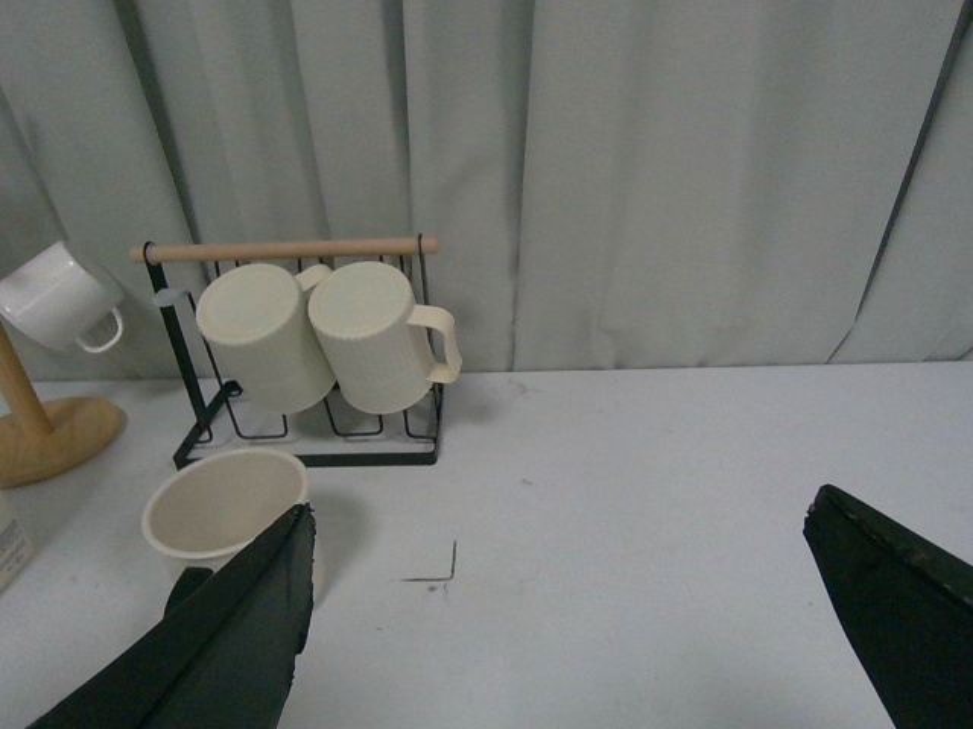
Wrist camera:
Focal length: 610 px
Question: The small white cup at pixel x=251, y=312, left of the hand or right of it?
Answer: left

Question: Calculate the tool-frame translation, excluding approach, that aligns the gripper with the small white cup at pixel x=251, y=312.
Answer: left: 7 in, down: 4 in

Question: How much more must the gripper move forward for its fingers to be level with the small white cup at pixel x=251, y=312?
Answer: 12 in

